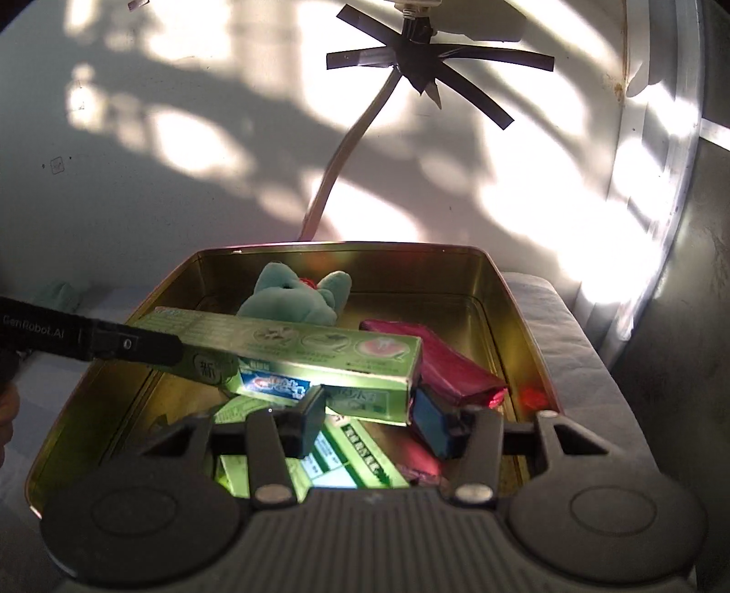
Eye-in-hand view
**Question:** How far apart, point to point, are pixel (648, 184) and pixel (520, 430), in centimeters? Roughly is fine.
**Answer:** 38 cm

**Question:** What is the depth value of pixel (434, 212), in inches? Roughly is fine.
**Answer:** 14 in

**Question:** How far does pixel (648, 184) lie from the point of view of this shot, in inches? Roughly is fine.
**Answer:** 11 in

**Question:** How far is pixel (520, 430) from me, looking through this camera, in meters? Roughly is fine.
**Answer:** 0.08 m

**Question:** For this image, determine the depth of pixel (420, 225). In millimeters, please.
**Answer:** 375 mm

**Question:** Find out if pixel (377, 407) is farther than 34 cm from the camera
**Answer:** no

